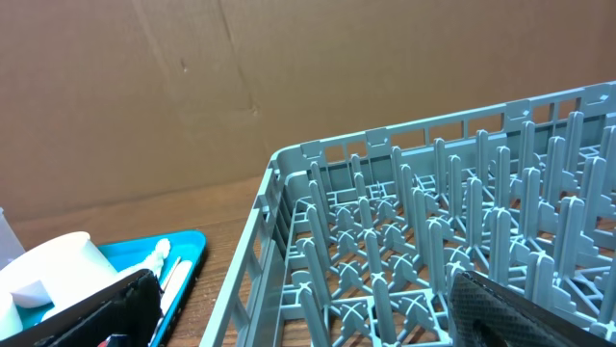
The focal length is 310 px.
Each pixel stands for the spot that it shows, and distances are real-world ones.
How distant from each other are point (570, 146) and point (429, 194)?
17.0cm

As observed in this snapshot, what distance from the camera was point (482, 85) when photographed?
54.6 centimetres

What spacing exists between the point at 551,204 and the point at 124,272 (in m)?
0.522

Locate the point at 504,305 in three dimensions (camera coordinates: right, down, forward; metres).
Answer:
(0.046, 0.030, 0.071)

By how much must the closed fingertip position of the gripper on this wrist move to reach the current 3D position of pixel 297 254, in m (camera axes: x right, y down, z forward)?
(-0.009, 0.065, 0.282)

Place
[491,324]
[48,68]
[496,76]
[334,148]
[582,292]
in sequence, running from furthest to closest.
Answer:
1. [48,68]
2. [496,76]
3. [334,148]
4. [582,292]
5. [491,324]

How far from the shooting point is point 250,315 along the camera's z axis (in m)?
0.248

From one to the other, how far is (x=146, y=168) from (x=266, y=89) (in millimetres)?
317

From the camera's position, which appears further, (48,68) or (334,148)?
(48,68)

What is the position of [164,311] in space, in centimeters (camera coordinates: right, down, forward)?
(-16.0, 15.8, 35.0)

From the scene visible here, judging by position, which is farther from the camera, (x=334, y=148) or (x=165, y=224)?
(x=165, y=224)

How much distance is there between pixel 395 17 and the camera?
1.666 ft

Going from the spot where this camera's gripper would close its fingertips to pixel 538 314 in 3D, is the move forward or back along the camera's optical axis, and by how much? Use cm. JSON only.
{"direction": "back", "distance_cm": 3.0}

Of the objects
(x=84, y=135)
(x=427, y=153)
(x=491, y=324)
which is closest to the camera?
(x=491, y=324)

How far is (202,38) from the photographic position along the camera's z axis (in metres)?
0.540

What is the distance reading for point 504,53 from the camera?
0.521 m

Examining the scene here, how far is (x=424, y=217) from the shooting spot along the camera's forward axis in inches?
12.34

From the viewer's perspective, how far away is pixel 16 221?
29.66 inches

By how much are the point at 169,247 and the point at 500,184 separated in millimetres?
447

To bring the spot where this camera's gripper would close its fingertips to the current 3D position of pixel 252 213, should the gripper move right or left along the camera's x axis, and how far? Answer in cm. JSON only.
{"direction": "left", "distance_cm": 5.2}

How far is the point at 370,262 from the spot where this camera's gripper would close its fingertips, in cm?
18.8

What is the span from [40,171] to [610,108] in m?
1.019

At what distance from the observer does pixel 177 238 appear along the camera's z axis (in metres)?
0.475

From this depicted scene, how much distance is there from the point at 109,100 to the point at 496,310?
70.1cm

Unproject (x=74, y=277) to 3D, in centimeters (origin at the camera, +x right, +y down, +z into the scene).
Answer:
(-26.4, 12.0, 35.3)

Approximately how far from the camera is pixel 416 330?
0.874ft

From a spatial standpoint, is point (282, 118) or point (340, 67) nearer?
point (340, 67)
